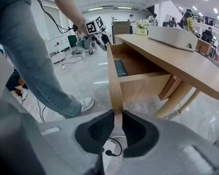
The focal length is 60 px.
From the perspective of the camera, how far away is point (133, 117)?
3.20 inches

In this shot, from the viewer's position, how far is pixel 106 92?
2.122 ft

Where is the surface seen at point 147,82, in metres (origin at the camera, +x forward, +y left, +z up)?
(0.125, -0.084, 0.010)

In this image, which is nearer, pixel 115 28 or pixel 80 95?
pixel 80 95

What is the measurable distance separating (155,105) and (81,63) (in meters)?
1.40

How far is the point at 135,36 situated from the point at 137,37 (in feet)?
0.38

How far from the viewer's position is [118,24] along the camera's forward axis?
1.21 metres

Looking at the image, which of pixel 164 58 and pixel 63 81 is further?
pixel 63 81

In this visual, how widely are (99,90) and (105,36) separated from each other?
0.50 metres

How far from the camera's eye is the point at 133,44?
185 millimetres

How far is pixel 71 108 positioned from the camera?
0.42m

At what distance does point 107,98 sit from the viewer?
1.962 feet

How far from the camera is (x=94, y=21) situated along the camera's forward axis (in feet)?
0.66

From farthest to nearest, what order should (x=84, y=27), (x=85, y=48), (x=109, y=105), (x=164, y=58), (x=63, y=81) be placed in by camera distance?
(x=85, y=48), (x=63, y=81), (x=109, y=105), (x=84, y=27), (x=164, y=58)

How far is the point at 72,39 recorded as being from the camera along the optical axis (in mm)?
2701

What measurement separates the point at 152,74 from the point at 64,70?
148.0 centimetres

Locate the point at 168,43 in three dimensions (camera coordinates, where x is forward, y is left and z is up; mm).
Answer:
(178, -274, 202)

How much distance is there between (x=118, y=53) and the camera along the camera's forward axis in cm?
36.7

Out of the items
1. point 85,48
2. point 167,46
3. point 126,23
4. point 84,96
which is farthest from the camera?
point 85,48

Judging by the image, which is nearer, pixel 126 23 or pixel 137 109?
pixel 137 109

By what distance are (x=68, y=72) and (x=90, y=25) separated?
1.03m

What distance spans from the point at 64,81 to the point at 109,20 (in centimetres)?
571.2

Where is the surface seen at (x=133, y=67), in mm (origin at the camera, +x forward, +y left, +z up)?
(255, -104, 88)
